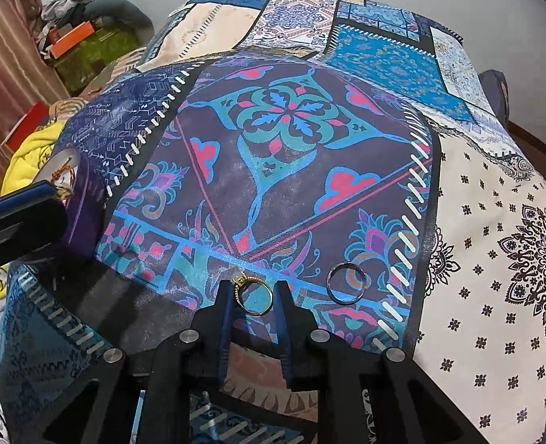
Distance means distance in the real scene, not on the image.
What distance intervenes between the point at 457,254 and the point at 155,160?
0.681ft

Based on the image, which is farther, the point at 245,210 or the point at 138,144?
the point at 138,144

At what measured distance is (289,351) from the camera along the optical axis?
7.3cm

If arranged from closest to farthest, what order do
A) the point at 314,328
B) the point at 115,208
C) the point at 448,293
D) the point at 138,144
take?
the point at 314,328 < the point at 448,293 < the point at 115,208 < the point at 138,144

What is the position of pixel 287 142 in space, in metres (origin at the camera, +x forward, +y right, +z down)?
(0.144, 0.009, -0.047)

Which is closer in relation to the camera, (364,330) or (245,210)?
(364,330)

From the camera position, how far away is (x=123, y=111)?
0.621 feet

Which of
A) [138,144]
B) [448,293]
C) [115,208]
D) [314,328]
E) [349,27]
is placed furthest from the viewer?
[349,27]

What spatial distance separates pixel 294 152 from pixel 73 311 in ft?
0.553

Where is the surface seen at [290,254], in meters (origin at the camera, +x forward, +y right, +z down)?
(0.130, 0.010, 0.017)

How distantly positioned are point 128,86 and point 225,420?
0.978 feet

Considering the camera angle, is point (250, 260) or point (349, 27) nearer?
point (250, 260)

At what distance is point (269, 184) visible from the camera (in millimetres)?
140

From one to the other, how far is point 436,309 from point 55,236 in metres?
0.183

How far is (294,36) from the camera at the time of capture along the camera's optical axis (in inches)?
15.14

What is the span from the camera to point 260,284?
125 millimetres

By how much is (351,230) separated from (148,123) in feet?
0.574

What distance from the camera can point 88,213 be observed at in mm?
127

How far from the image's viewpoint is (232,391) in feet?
0.310

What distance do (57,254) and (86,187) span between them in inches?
1.95

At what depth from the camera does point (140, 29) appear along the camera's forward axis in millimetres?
1086

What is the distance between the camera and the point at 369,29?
0.370m

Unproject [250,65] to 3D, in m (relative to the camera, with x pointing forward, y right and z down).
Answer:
(0.186, -0.017, -0.138)
